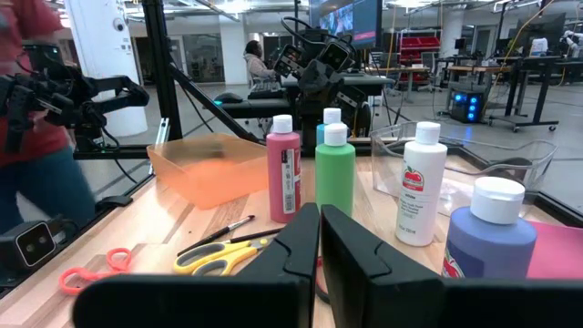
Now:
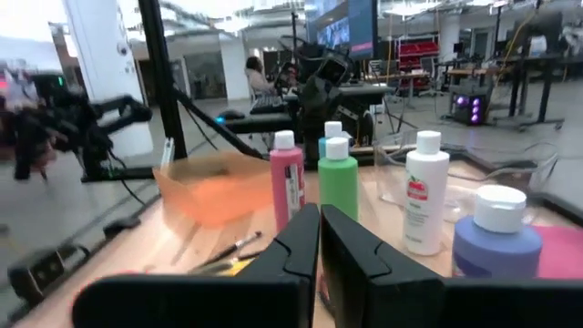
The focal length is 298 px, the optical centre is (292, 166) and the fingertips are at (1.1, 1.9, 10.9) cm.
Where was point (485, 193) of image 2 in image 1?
[483, 183]
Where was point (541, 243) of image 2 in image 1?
[535, 236]
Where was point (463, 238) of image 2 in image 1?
[458, 227]
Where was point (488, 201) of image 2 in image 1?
[487, 192]
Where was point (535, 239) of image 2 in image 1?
[530, 231]
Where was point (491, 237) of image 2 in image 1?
[487, 227]
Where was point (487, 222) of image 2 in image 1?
[484, 213]
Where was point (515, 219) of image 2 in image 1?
[512, 210]
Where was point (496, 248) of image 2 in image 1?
[491, 238]
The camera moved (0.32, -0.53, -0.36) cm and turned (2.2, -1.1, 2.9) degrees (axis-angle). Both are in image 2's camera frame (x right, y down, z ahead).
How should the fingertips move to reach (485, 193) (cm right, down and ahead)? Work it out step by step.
In image 1: (483, 183)
Lens distortion: small
Without the rotation = (483, 183) rotated by (-2.2, 1.1, -2.9) degrees = (493, 185)
Shift in x = 493 - 485 = 8 px, too small to triangulate
Depth ≈ 19.9 cm
Right of the camera = (x - centre x) × depth / focal length = (485 - 292) × 19.9 / 298 = 12.9 cm
Down from the camera = (y - centre y) × depth / focal length = (193 - 166) × 19.9 / 298 = 1.8 cm
Offset = (right, down, depth) - fingertips = (12.9, 1.8, 19.9) - (1.1, 1.9, 10.9) = (11.8, -0.1, 9.0) cm
Would closing now pinch that exact spot? no
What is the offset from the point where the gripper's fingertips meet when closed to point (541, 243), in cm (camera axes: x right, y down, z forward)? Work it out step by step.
In image 1: (535, 236)
Lens distortion: small
Without the rotation = (535, 236) rotated by (-2.2, 1.1, -2.9) degrees = (551, 237)
Shift in x = 551 - 541 = 10 px
Pixels from centre = 551 - 292 = 259 px
Depth = (focal length × move right - pixels from centre × move ahead) / shift = (298 × 0.32 - 259 × (-0.36)) / 10 = (95.36 - (-93.24)) / 10 = 188.6 / 10 = 18.9 cm
Right of the camera ≈ 16.0 cm
Down from the camera ≈ 5.0 cm
Offset = (right, down, depth) - fingertips = (16.0, 5.0, 18.9) - (1.1, 1.9, 10.9) = (14.9, 3.1, 8.0) cm
Would closing now pinch that exact spot? no
